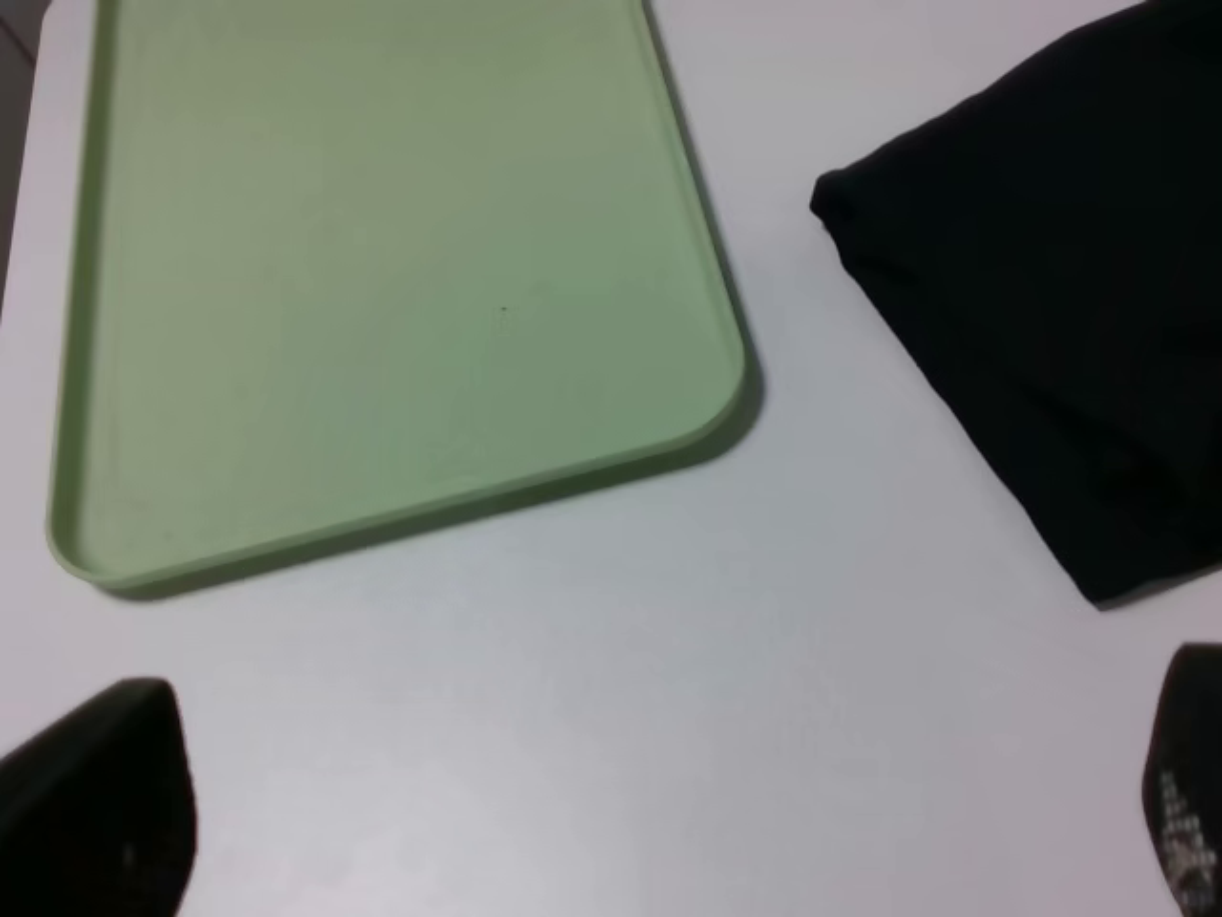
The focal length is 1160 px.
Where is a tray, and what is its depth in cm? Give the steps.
Pixel: (382, 270)
Endpoints: (69, 298), (736, 298)
Size in the image = 736 - 69 = 667 px
Physical size ≈ 27.7 cm
Depth = focal length × physical size / size in the image = 1160 × 27.7 / 667 = 48.2 cm
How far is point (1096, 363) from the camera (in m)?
0.39
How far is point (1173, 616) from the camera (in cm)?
35.6
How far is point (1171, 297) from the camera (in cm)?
39.7
